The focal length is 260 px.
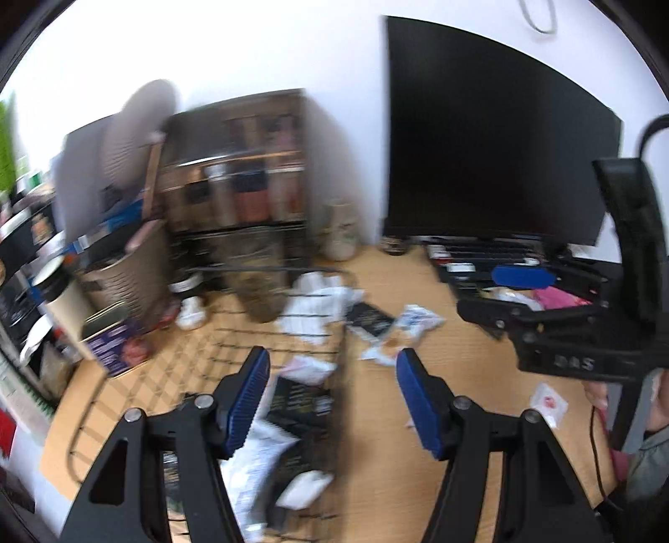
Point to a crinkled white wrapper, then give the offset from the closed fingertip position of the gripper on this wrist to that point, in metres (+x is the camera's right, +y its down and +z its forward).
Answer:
(262, 463), offset (-0.054, 0.105, 0.028)

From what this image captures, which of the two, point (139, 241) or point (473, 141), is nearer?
point (473, 141)

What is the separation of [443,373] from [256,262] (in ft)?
0.869

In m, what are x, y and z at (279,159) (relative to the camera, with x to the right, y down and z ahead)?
(-0.070, -0.168, 0.310)

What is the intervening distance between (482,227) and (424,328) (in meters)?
0.196

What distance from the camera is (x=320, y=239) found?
0.483 meters

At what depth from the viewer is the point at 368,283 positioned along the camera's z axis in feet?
1.426

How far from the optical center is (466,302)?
15.4 cm

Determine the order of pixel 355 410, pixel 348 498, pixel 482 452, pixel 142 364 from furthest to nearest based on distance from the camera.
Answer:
pixel 142 364, pixel 355 410, pixel 348 498, pixel 482 452

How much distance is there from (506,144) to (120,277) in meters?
0.584

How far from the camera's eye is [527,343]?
0.307ft

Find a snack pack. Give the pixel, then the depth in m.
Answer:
[400,329], 0.313 m

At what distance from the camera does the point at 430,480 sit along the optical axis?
0.180 meters

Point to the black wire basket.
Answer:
[268, 269]

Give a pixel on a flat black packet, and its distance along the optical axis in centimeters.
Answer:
(370, 319), 33.8 centimeters

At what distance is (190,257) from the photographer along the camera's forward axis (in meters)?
0.359

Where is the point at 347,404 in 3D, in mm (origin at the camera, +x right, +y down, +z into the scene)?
(17, 132, 261)

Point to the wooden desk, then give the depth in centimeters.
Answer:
(473, 375), 27.4 centimeters

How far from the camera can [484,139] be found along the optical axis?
0.267 meters

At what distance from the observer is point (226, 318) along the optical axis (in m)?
0.374

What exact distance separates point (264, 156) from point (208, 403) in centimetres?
32.2

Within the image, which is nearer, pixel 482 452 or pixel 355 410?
pixel 482 452
